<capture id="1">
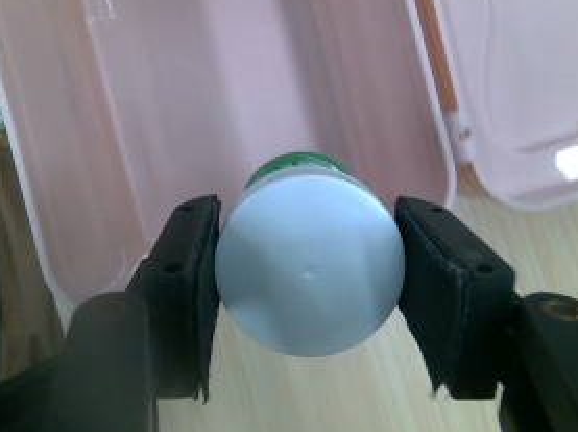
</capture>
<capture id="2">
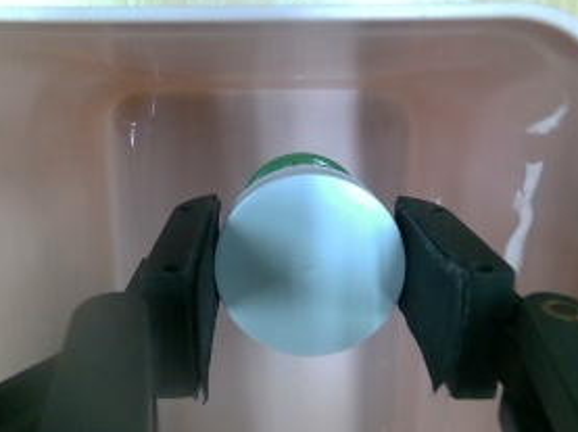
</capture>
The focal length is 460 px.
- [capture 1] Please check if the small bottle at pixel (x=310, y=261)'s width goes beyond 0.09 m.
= No
